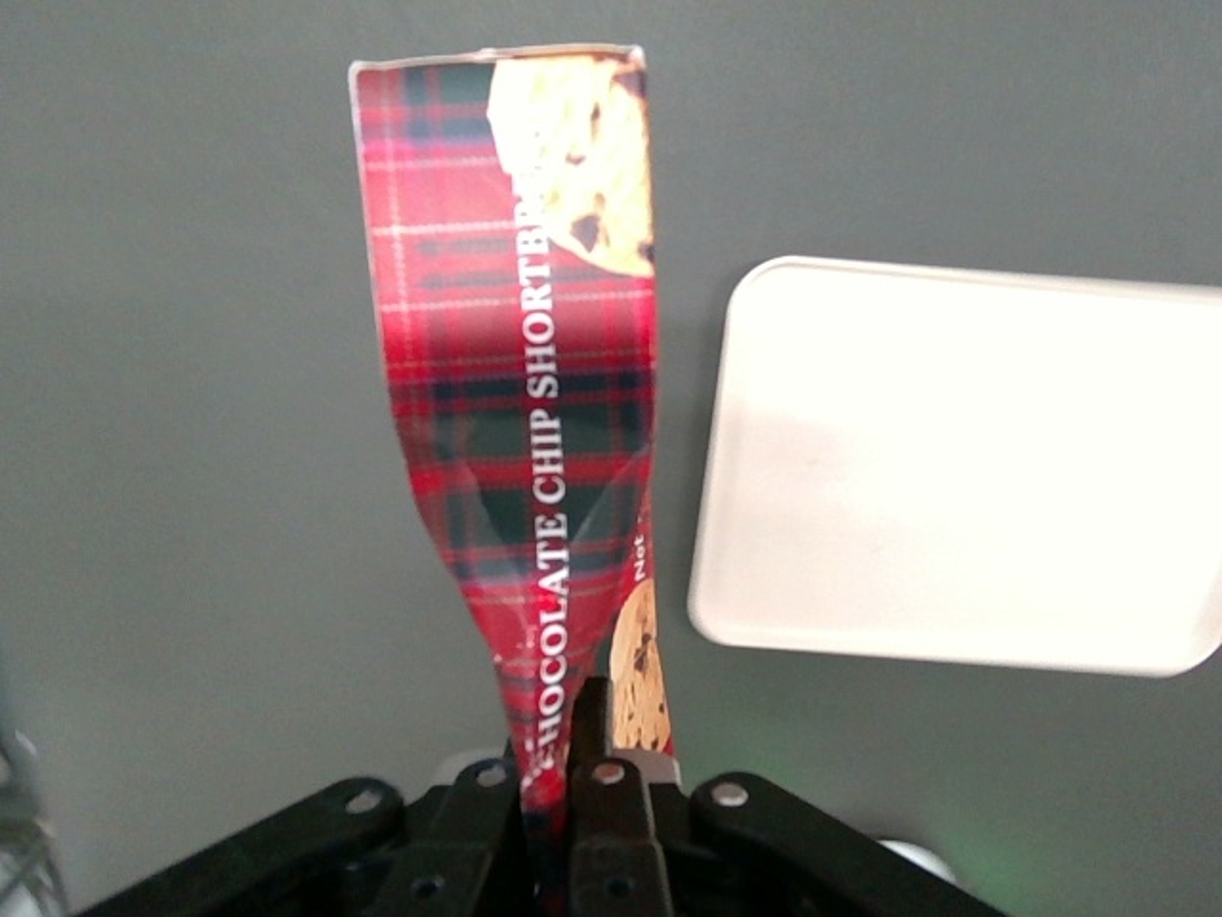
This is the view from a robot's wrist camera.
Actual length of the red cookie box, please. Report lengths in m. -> Estimated 0.108 m.
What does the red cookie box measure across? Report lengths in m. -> About 0.034 m, judging by the image.
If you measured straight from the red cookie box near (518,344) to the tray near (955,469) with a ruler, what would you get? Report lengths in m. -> It's about 0.458 m.
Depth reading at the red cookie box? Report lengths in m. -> Around 0.096 m.
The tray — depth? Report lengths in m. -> Close to 0.488 m.
